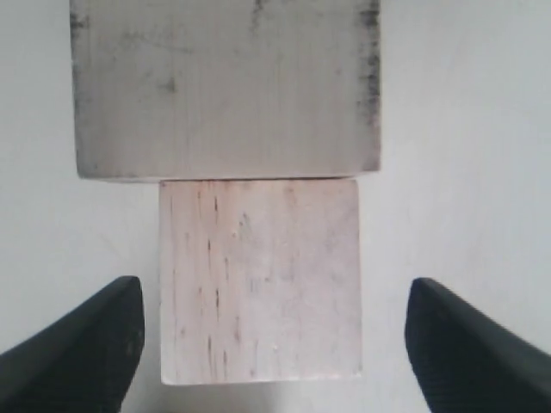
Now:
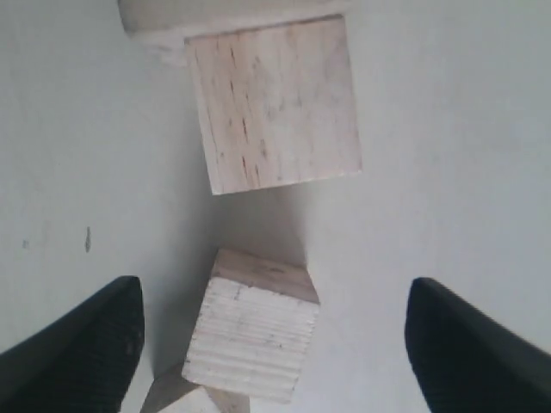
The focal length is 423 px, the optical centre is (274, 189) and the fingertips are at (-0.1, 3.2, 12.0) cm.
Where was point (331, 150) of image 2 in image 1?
[325, 344]
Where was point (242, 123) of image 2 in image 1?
[215, 292]
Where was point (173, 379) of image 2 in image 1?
out of view
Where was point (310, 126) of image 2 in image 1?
[301, 308]
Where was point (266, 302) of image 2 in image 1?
out of view
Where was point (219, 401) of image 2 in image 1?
out of view
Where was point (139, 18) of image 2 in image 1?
[100, 160]
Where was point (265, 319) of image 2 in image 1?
out of view
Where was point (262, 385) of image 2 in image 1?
out of view
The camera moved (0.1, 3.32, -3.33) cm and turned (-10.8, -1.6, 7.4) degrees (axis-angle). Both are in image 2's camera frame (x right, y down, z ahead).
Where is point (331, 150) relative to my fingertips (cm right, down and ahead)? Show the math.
Match in image 1: (325, 344)
Lens distortion: small
Corrected for the turn = (325, 344) rotated by (10.8, 1.6, -7.4) degrees = (348, 251)
Disparity in y = 251 − 150 = 101 px
Pixels from centre = 251 − 189 = 62 px
Depth = (focal length × move down − pixels from centre × move ahead) ÷ disparity = (423 × 3.32 − 62 × (-3.33)) ÷ 101 = (1404.36 − (-206.46)) ÷ 101 = 1610.82 ÷ 101 = 15.9 cm
Right of the camera = (x − centre x) × depth ÷ focal length = (331 − 274) × 15.9 ÷ 423 = 2.1 cm
Down from the camera = (y − centre y) × depth ÷ focal length = (150 − 189) × 15.9 ÷ 423 = -1.5 cm
From the fingertips = (right, down, depth) − fingertips = (2.1, -1.5, 15.9) − (-0.1, 3.2, 12.0) = (2.2, -4.7, 3.9) cm
Between the fingers? no
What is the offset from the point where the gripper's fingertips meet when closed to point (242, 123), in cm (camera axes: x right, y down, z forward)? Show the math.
Match in image 1: (215, 292)
Lens distortion: small
Corrected for the turn = (215, 292) rotated by (10.8, 1.6, -7.4) degrees = (237, 216)
Disparity in y = 216 − 123 = 93 px
Pixels from centre = 216 − 189 = 27 px
Depth = (focal length × move down − pixels from centre × move ahead) ÷ disparity = (423 × 3.32 − 27 × (-3.33)) ÷ 93 = (1404.36 − (-89.91)) ÷ 93 = 1494.27 ÷ 93 = 16.1 cm
Right of the camera = (x − centre x) × depth ÷ focal length = (242 − 274) × 16.1 ÷ 423 = -1.2 cm
Down from the camera = (y − centre y) × depth ÷ focal length = (123 − 189) × 16.1 ÷ 423 = -2.5 cm
From the fingertips = (right, down, depth) − fingertips = (-1.2, -2.5, 16.1) − (-0.1, 3.2, 12.0) = (-1.1, -5.7, 4.1) cm
Between the fingers? no
